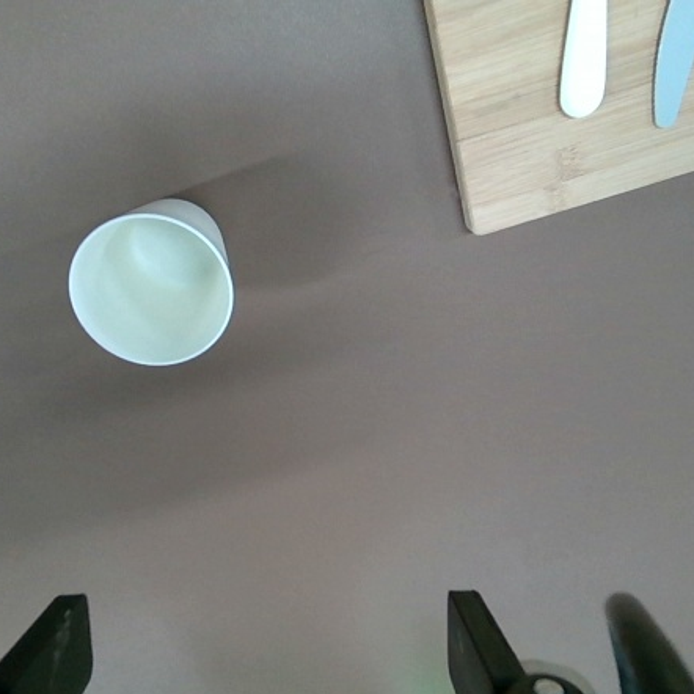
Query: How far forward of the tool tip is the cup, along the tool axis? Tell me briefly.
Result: Approx. 20.8 centimeters.
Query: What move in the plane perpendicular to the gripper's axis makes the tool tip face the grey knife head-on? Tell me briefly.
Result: Roughly 20.1 centimeters right and 20.1 centimeters up.
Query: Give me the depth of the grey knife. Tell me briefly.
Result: I'd estimate 31.1 centimeters.
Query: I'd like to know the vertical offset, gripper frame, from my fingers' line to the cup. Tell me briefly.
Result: Jog 9.4 centimeters up.
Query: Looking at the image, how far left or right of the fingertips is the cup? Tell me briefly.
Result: For the cup: 8.1 centimeters left.
